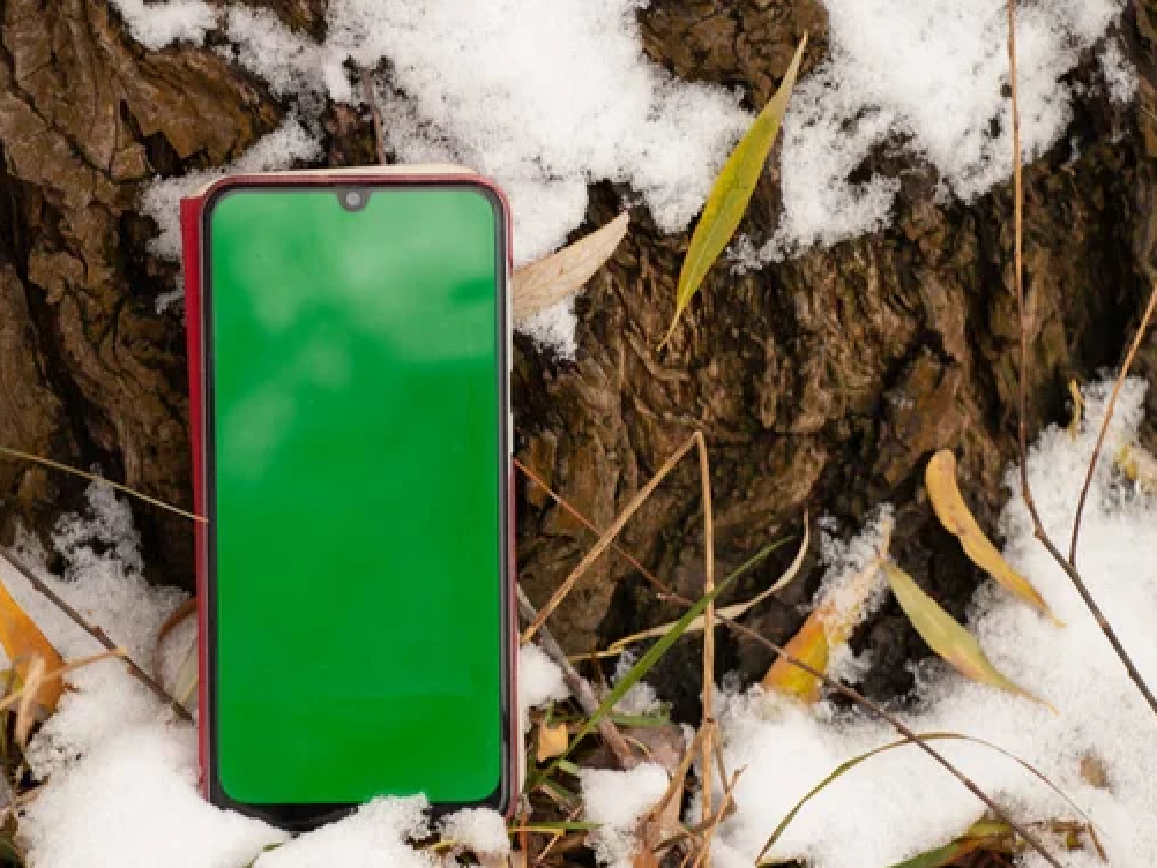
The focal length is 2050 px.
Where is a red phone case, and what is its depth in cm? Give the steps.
Pixel: (199, 416)
Opposite edges: (259, 176), (504, 813)
Span in the image = √((504 - 259)² + (813 - 176)²) = 682 px
Real span ≈ 16.3 cm
Depth = focal length × real span / span in the image = 2050 × 16.3 / 682 = 49.0 cm
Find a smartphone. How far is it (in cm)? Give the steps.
Pixel: (354, 488)
Opposite edges: (345, 174), (359, 802)
Span in the image = √((359 - 345)² + (802 - 174)²) = 628 px
Real span ≈ 15.3 cm
Depth = focal length × real span / span in the image = 2050 × 15.3 / 628 = 49.9 cm
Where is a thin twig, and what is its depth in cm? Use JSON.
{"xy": [705, 666], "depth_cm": 50.2}
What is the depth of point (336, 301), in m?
0.495
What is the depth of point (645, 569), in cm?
53.2
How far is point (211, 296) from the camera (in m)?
0.493
